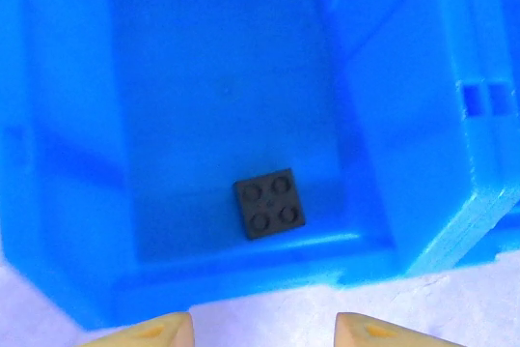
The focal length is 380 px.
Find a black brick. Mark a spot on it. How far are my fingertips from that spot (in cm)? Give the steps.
Where the fingertips would meet: pixel (264, 333), depth ≈ 9.3 cm
Black brick: pixel (268, 202), depth ≈ 20.2 cm
Forward = object depth - fingertip depth = 20.2 - 9.3 = 10.9 cm
Right of the fingertips ≈ 0.3 cm
Down from the fingertips ≈ -2.8 cm
Distance = √(forward² + right² + down²) = √(10.9² + 0.3² + (-2.8)²) = 11.3 cm
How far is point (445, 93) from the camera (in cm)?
13.0
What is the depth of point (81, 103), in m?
0.153
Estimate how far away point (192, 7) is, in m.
0.226
